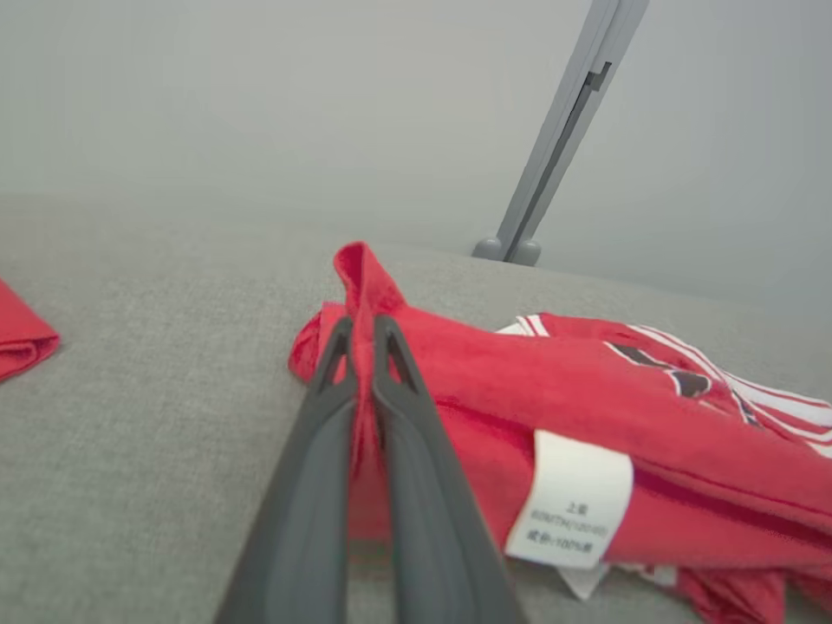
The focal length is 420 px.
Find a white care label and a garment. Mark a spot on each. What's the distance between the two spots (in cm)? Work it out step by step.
White care label: pixel (571, 516), depth ≈ 13.2 cm
Garment: pixel (606, 382), depth ≈ 15.3 cm
Offset in the image plane ≈ 4.4 cm
Depth offset = 15.3 - 13.2 = 2.1 cm
Straight-line distance = √(offset in the image plane² + depth offset²) = √(4.4² + 2.1²) = 4.9 cm
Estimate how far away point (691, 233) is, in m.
0.652
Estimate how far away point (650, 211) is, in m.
0.637
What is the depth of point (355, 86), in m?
0.535
